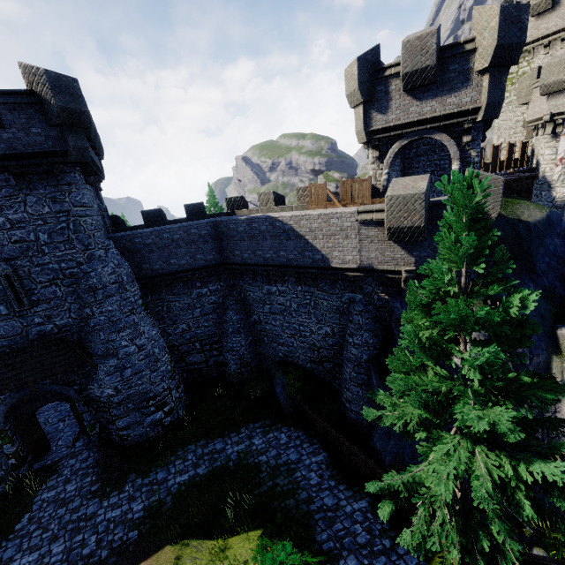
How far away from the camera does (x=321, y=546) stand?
28.4 feet

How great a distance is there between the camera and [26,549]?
35.6 feet

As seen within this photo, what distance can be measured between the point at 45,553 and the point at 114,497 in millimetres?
2454

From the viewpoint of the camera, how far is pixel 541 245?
40.0 feet

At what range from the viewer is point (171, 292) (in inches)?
684

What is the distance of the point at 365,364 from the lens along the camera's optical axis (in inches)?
535

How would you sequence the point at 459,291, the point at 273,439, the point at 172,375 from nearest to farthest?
the point at 459,291, the point at 273,439, the point at 172,375

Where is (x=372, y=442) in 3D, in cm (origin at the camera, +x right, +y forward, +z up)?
(421, 1313, -745)

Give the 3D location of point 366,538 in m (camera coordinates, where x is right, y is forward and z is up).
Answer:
(2.63, 8.83, -7.99)

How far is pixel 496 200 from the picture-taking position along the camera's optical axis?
423 inches

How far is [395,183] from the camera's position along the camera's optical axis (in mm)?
10883

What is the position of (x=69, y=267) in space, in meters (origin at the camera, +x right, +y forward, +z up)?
(-9.82, 13.02, 0.71)

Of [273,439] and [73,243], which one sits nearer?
[73,243]

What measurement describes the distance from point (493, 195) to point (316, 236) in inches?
276

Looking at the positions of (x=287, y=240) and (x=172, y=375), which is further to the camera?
(x=172, y=375)

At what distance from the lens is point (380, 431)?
1285cm

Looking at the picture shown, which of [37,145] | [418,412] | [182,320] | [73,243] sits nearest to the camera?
[418,412]

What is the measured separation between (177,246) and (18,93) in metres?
8.49

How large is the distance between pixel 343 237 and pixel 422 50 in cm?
828

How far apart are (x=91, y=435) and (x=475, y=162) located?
23.5 metres

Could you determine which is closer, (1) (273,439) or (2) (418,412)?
(2) (418,412)

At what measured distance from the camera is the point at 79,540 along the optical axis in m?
10.9

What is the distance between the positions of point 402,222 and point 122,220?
18.2 meters
